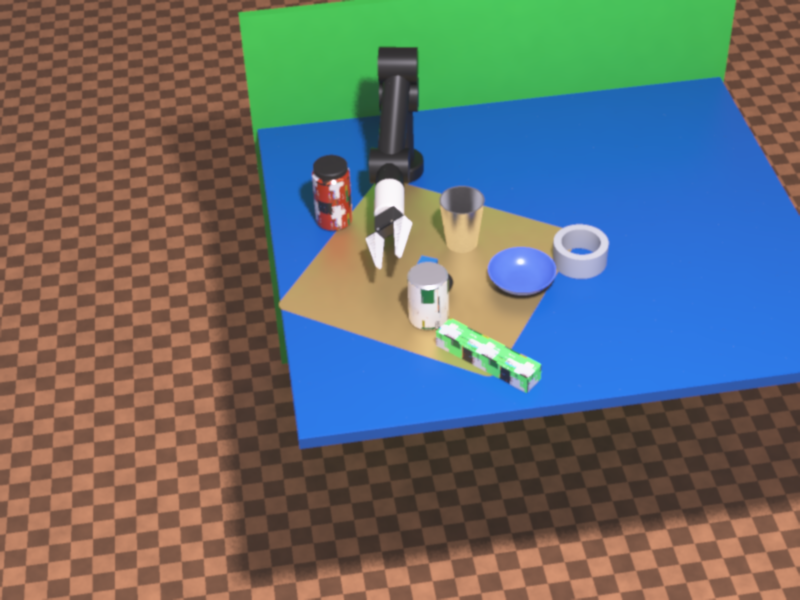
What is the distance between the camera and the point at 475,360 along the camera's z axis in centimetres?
252.6

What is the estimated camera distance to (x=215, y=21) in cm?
480.8

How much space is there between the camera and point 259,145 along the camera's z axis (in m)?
3.12

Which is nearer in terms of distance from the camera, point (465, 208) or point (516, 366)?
point (516, 366)

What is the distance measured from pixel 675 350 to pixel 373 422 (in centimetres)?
56.9

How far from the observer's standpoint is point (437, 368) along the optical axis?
253.7 centimetres

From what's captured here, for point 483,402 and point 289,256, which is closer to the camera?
point 483,402

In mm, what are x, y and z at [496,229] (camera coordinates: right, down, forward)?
(193, -141, 2815)

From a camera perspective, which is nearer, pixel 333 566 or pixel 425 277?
pixel 425 277

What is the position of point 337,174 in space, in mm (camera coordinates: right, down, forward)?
(-121, -244, 2732)

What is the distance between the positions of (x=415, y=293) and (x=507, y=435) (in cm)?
93.5

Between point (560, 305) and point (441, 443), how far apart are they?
32.64 inches

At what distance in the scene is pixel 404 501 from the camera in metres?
3.25

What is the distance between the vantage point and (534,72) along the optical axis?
3.10 m

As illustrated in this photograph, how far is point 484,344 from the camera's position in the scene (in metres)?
2.52

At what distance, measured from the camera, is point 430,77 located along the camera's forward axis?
307.1cm

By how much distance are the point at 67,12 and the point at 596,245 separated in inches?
109.59
